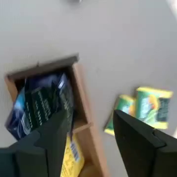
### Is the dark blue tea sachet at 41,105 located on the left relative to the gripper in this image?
Yes

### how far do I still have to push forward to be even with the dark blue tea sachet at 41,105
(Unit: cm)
Roughly 4.4 centimetres ahead of the tips.

